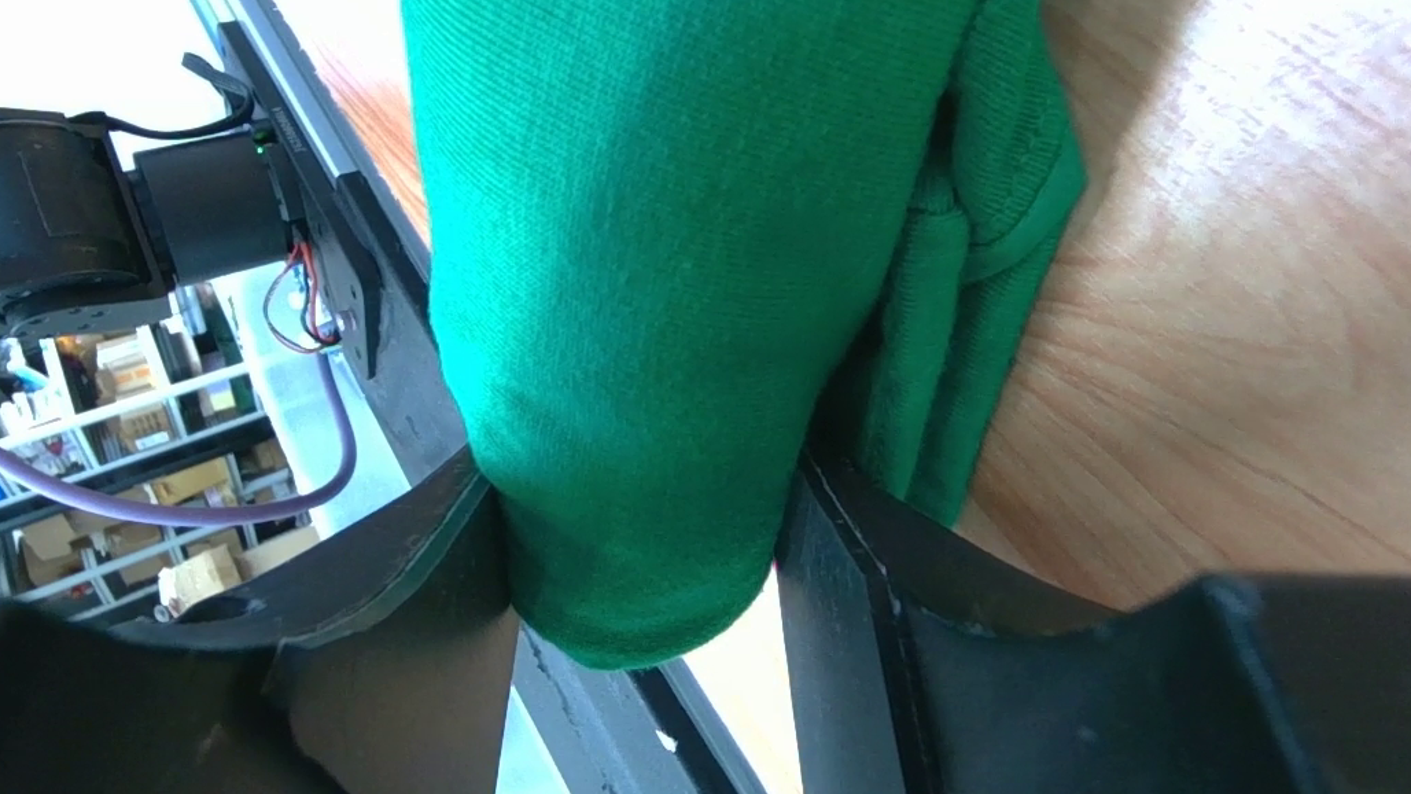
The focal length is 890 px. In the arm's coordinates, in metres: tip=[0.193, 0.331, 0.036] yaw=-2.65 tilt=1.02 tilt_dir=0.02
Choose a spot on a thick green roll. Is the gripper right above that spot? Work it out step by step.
Thick green roll: at (673, 209)
Spot straight below the gripper: (756, 388)
Gap right in the picture ≈ 0.034 m (measured in the arm's xy plane; from this camera angle, the point appears left of the landing spot)
Gap up in the picture ≈ 0.053 m
Picture right, in the arm's axes = (cos(yaw), sin(yaw)) = (cos(-2.65), sin(-2.65)) = (-0.882, -0.472)
Picture up, in the arm's axes = (-sin(yaw), cos(yaw)) = (0.472, -0.882)
Move = gap right * picture right + gap up * picture up = 0.034 * (-0.882, -0.472) + 0.053 * (0.472, -0.882) = (-0.005, -0.063) m
Target = tip + move = (0.193, 0.331) + (-0.005, -0.063) = (0.188, 0.268) m
Length of the move = sqrt((-0.005)^2 + (-0.063)^2) = 0.063 m
Lined up (within 0.02 m)? 0.063 >= 0.02, so no
